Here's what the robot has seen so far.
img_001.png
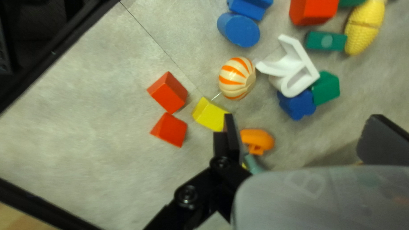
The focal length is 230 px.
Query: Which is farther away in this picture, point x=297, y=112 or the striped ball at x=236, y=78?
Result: Point x=297, y=112
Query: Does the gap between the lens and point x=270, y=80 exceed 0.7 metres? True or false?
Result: False
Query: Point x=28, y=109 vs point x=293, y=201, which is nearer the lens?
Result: Point x=293, y=201
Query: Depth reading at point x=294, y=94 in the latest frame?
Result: About 0.306 metres
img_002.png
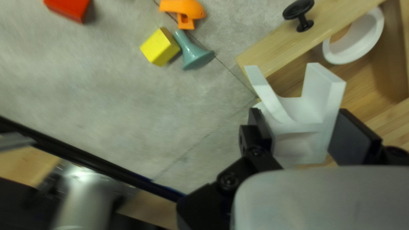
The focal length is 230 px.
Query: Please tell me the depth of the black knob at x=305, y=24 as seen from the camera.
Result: About 0.233 metres
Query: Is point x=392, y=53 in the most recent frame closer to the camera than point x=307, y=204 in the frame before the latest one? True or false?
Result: False
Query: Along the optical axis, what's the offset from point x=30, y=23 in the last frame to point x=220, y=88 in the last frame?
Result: About 0.110 metres
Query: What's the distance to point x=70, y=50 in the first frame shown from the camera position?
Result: About 0.272 metres
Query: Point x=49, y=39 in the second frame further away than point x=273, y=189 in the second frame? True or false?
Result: True
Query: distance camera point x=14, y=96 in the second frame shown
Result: About 0.355 metres
